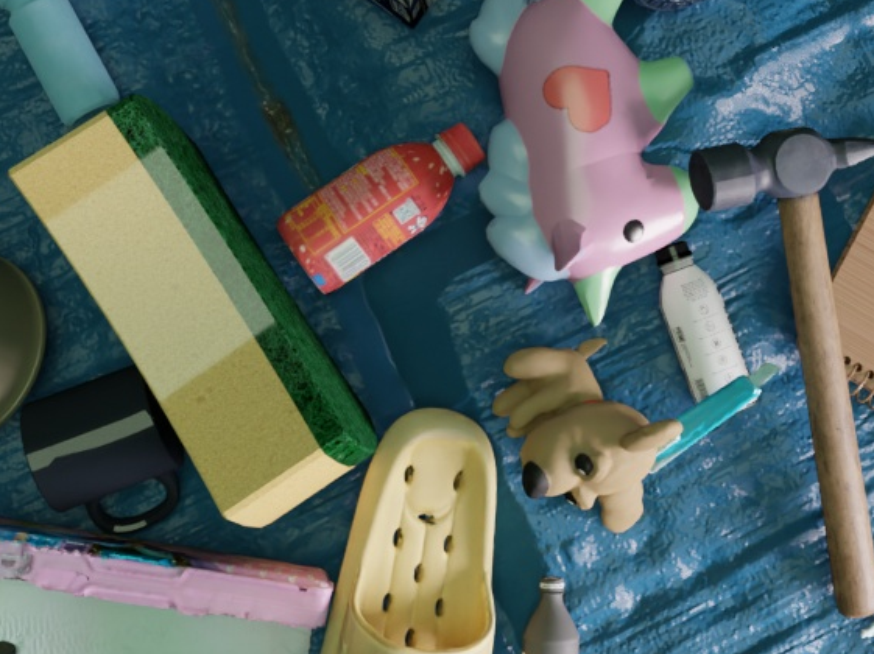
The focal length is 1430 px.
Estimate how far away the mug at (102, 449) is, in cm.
89.7
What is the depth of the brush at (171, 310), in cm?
84.7
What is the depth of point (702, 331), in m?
0.92
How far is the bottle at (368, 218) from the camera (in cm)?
93.1
